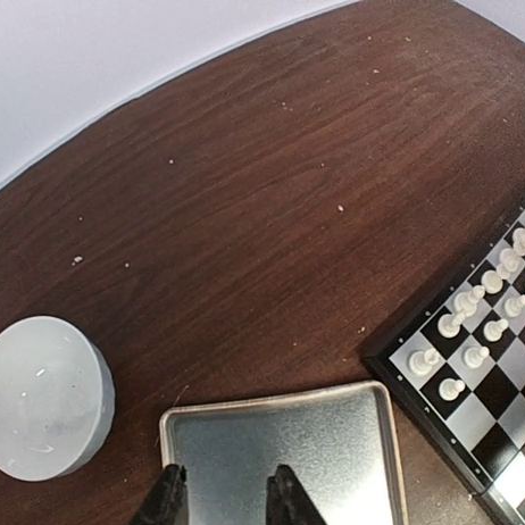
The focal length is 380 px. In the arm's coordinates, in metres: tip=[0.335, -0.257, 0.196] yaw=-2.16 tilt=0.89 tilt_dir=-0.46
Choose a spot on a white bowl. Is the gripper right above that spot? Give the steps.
White bowl: pixel (42, 394)
Where the gripper would land: (266, 467)
Error right in the picture ~ -0.174 m
Error up in the picture ~ 0.047 m
Picture right, in the arm's axes = (cos(yaw), sin(yaw)) = (cos(-2.16), sin(-2.16)) = (-0.556, -0.831)
Picture up, in the arm's axes = (-sin(yaw), cos(yaw)) = (0.831, -0.556)
Move = error right * picture right + error up * picture up = -0.174 * (-0.556, -0.831) + 0.047 * (0.831, -0.556) = (0.136, 0.118) m
Target = tip + move = (0.335, -0.257) + (0.136, 0.118) = (0.471, -0.139) m
Length of the move = sqrt(0.136**2 + 0.118**2) = 0.180 m
Lined up (within 0.02 m)? 0.180 >= 0.02, so no
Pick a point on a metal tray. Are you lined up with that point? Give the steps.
Metal tray: pixel (334, 434)
Where the gripper would land: (266, 467)
Error right in the picture ~ 0.051 m
Error up in the picture ~ 0.023 m
Picture right, in the arm's axes = (cos(yaw), sin(yaw)) = (cos(-2.16), sin(-2.16)) = (-0.556, -0.831)
Picture up, in the arm's axes = (-sin(yaw), cos(yaw)) = (0.831, -0.556)
Move = error right * picture right + error up * picture up = 0.051 * (-0.556, -0.831) + 0.023 * (0.831, -0.556) = (-0.009, -0.055) m
Target = tip + move = (0.335, -0.257) + (-0.009, -0.055) = (0.326, -0.312) m
Length of the move = sqrt((-0.009)**2 + (-0.055)**2) = 0.056 m
Lined up (within 0.02 m)? 0.056 >= 0.02, so no
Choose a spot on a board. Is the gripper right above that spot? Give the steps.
Board: pixel (506, 434)
Where the gripper would land: (266, 467)
Error right in the picture ~ 0.184 m
Error up in the picture ~ 0.004 m
Picture right, in the arm's axes = (cos(yaw), sin(yaw)) = (cos(-2.16), sin(-2.16)) = (-0.556, -0.831)
Picture up, in the arm's axes = (-sin(yaw), cos(yaw)) = (0.831, -0.556)
Move = error right * picture right + error up * picture up = 0.184 * (-0.556, -0.831) + 0.004 * (0.831, -0.556) = (-0.099, -0.155) m
Target = tip + move = (0.335, -0.257) + (-0.099, -0.155) = (0.236, -0.412) m
Length of the move = sqrt((-0.099)**2 + (-0.155)**2) = 0.184 m
Lined up (within 0.02 m)? 0.184 >= 0.02, so no
